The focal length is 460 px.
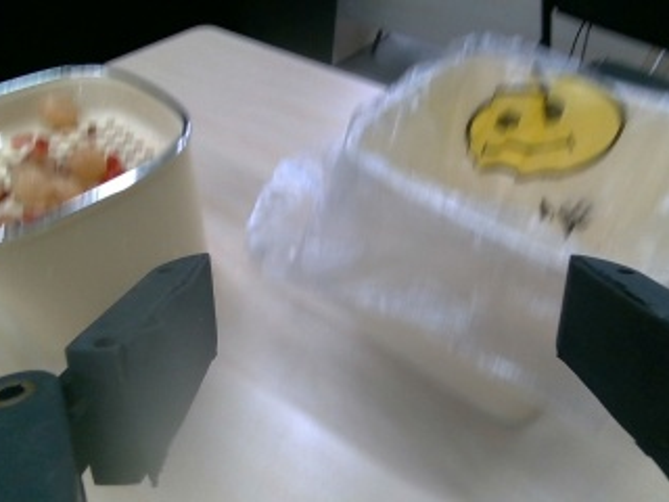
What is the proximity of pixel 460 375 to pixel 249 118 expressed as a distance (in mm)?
378

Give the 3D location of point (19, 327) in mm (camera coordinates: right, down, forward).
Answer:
(-230, 56, 336)

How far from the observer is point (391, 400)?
299 mm

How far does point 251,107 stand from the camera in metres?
0.548

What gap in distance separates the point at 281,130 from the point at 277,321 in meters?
0.258

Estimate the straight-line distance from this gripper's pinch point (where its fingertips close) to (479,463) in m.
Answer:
0.215

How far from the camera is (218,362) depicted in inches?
12.53

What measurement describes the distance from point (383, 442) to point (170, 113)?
243 millimetres

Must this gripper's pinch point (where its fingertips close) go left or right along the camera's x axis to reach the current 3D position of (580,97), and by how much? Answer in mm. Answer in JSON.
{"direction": "right", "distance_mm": 134}

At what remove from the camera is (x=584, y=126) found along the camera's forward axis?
27.0cm

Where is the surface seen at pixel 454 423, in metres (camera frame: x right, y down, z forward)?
(0.077, 0.111, 0.289)

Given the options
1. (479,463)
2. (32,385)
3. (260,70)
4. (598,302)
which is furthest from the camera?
(260,70)

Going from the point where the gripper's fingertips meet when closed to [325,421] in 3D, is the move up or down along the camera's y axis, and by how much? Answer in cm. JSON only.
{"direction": "down", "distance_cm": 10.3}

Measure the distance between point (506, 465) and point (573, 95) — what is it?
226mm

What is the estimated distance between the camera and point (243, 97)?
566 mm

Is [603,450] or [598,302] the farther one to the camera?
[603,450]

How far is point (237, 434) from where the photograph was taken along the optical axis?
0.938 feet

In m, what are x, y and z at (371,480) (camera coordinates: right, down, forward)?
(0.022, 0.135, 0.267)

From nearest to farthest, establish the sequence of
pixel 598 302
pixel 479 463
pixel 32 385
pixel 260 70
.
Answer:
pixel 32 385
pixel 598 302
pixel 479 463
pixel 260 70

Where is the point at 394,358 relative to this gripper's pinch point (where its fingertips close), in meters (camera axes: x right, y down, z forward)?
(0.030, 0.070, 0.209)

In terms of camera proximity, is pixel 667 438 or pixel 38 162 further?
pixel 38 162

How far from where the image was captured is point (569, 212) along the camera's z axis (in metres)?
0.302

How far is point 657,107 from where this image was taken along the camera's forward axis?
0.256 meters

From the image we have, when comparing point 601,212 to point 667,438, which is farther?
point 601,212

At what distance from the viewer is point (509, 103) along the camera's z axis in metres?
0.285

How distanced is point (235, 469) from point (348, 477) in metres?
0.067
